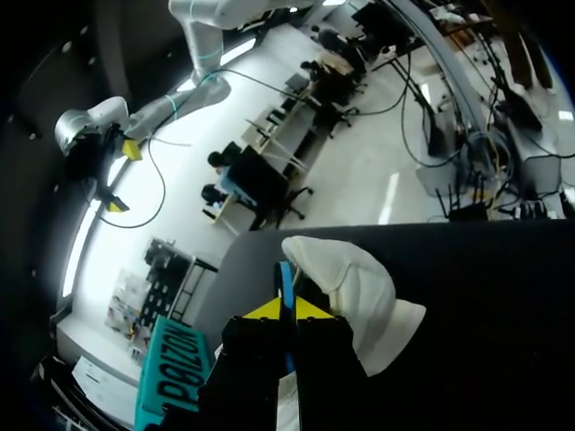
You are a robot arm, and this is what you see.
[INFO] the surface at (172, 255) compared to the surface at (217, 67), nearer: The surface at (217, 67).
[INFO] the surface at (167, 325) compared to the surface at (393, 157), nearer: The surface at (167, 325).
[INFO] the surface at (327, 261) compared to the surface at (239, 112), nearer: The surface at (327, 261).
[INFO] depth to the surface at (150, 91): 2.13 m.
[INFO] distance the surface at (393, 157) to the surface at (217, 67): 1.49 m.
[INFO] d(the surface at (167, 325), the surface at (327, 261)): 0.56 m.
